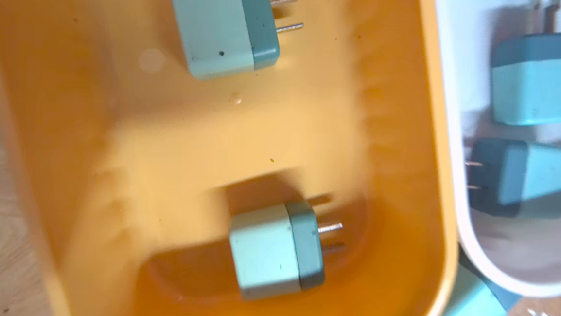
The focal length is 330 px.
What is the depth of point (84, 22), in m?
0.167
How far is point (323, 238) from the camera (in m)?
0.198
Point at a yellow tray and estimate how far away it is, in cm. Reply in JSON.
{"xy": [144, 150], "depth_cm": 18.1}
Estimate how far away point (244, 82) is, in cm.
18.4
